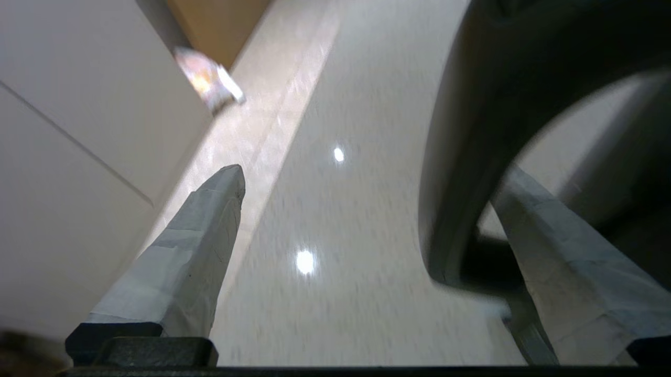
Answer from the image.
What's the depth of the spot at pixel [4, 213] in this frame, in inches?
36.2 inches.

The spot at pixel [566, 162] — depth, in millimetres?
277 millimetres.

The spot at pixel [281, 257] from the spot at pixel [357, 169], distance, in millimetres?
105 millimetres.

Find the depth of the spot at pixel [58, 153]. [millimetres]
1017 millimetres.

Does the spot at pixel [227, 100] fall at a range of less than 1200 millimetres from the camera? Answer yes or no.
No.

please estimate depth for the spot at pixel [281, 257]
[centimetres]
28.6 centimetres.

